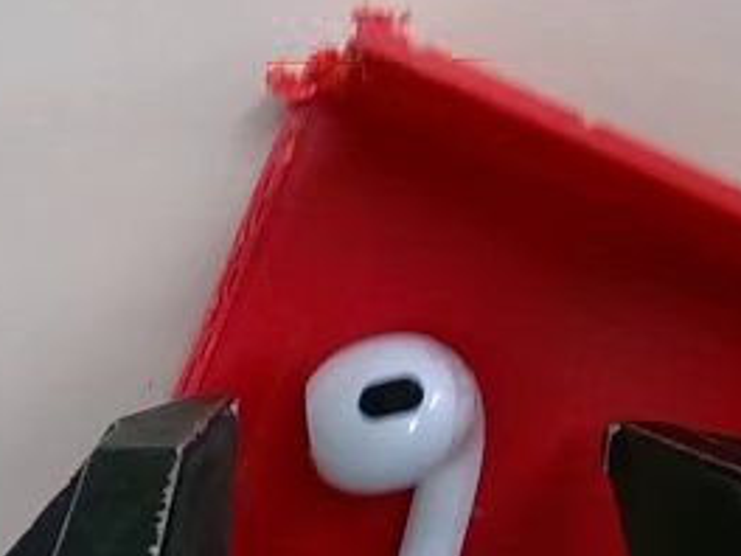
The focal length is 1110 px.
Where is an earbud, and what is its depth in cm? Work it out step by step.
Pixel: (397, 419)
Opposite edges: (326, 481), (475, 481)
Apparent size = 475 − 326 = 149 px
Actual size ≈ 1.5 cm
Distance = focal length × actual size ÷ apparent size = 1110 × 1.5 ÷ 149 = 11.2 cm
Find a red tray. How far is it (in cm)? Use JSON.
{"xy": [607, 285], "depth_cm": 11.5}
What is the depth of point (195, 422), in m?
0.105
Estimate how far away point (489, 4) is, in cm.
11.4
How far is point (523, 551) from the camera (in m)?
0.120
